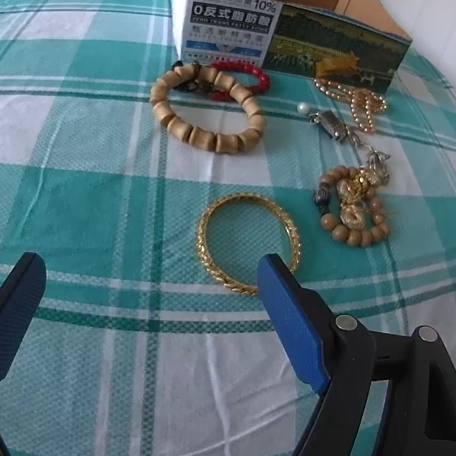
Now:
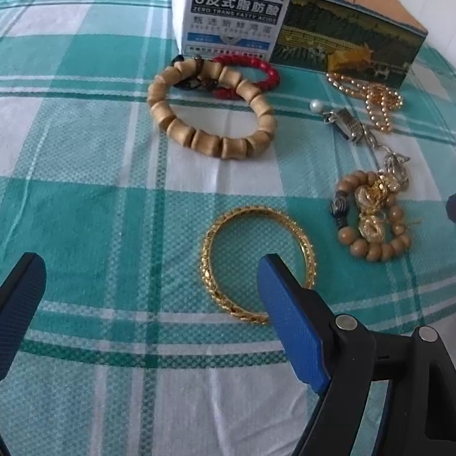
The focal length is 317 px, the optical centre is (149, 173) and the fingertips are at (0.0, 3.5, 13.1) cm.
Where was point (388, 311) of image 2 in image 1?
[369, 291]
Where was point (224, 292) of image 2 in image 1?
[218, 266]
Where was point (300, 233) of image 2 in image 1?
[285, 218]
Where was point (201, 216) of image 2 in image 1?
[197, 201]
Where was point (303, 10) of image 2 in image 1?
[293, 21]
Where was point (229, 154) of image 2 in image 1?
[222, 149]
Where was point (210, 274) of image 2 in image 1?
[205, 250]
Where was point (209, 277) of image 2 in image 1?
[204, 252]
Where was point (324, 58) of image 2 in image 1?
[312, 64]
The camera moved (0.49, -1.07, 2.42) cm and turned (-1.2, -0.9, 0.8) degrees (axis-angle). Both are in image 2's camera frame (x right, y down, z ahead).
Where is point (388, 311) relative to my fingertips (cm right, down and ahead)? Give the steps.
In image 1: (369, 291)
Lens distortion: too large to triangulate
Depth by eye ≈ 13.7 cm
Right of the camera ≈ 14.5 cm
Down from the camera ≈ 8.3 cm
From the fingertips = (right, down, depth) − fingertips = (14.5, 8.3, 13.7) − (0.0, 3.5, 13.1) = (14.5, 4.8, 0.6) cm
Between the fingers? no
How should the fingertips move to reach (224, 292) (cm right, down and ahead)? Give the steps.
In image 1: (218, 266)
Lens distortion: too large to triangulate
Depth by eye ≈ 14.8 cm
Right of the camera ≈ 3.8 cm
Down from the camera ≈ 6.0 cm
From the fingertips = (right, down, depth) − fingertips = (3.8, 6.0, 14.8) − (0.0, 3.5, 13.1) = (3.8, 2.5, 1.7) cm
Between the fingers? no
